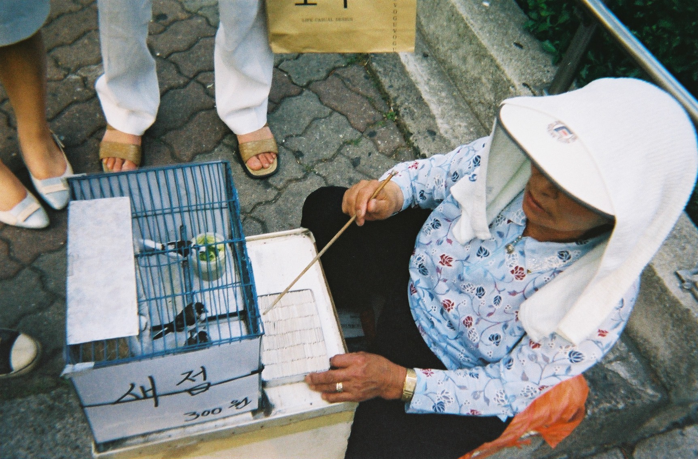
### How much farther than the white bucket hat located at x=556, y=152 is the tan strappy sandal located at x=254, y=152 from the camera?
About 82 centimetres.

### For this image, is the blue birdcage located at x=173, y=306 less than 50 centimetres away from the camera?
No.

### Work out which of the white paper on cage located at x=101, y=271 and the white slip-on shoe located at x=55, y=184 is closer to the camera.
The white paper on cage.

### Which is nearest the camera out of the stone paving block located at x=241, y=180 and point x=416, y=292?
Point x=416, y=292.

### If you measured straight from the white paper on cage located at x=101, y=271 to the tan strappy sandal located at x=254, y=152 with a ruler, what would you get?
About 90 centimetres.

### Find the depth of point x=290, y=268.
About 118 centimetres.

### What's the depth of point x=663, y=280 in this frame?
About 129 centimetres.

